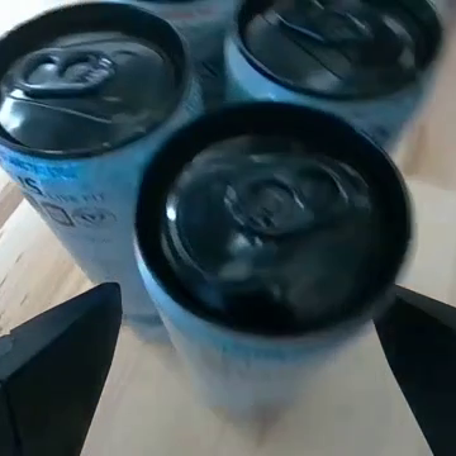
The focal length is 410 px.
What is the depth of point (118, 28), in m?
0.112
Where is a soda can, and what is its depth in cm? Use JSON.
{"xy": [335, 56], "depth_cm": 10.0}
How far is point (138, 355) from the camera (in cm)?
22.2
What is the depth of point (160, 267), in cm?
8.6
